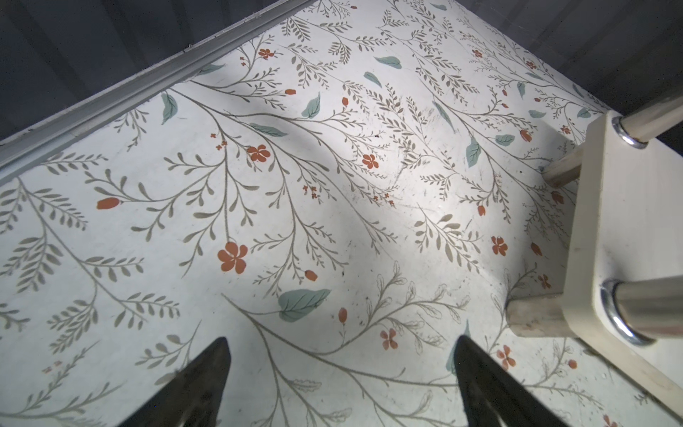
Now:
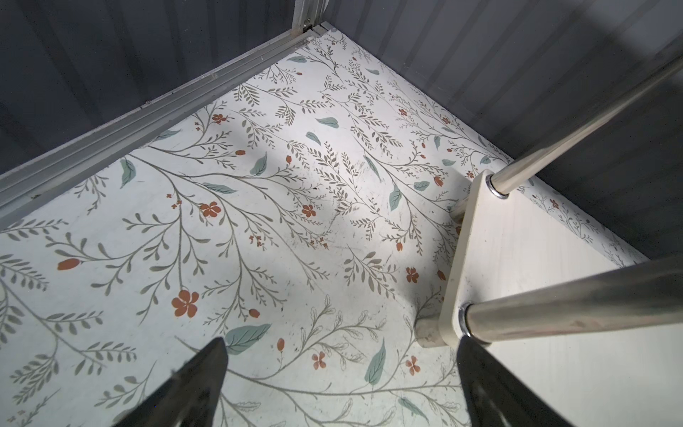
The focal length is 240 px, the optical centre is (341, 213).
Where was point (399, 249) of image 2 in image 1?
[481, 213]
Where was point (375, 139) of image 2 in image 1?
[445, 83]
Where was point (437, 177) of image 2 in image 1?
[523, 131]
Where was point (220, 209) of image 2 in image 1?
[269, 154]
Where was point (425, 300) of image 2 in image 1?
[517, 278]
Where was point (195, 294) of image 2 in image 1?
[244, 247]
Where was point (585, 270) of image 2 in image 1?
out of view
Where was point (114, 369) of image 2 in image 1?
[155, 325]
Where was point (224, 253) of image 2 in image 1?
[275, 204]
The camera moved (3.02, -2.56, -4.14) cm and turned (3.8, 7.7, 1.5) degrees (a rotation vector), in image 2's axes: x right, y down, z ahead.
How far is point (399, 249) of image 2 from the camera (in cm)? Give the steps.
Same point in image 1: (481, 213)
Lens distortion: small
Without the rotation = (481, 213) rotated by (-3.8, -7.7, -1.5) degrees = (441, 225)
Shift in x = 441 - 399 = 42 px
Pixels from centre = 441 - 341 = 100 px
Depth = (focal length × move right - pixels from centre × move ahead) / shift = (240 × 3.02 - 100 × (-4.14)) / 42 = (724.8 - (-414)) / 42 = 1138.8 / 42 = 27.1 cm
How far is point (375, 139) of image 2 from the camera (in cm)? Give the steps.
Same point in image 1: (445, 83)
Lens distortion: small, but non-square pixels can throw off triangulation
Depth ≈ 33.8 cm
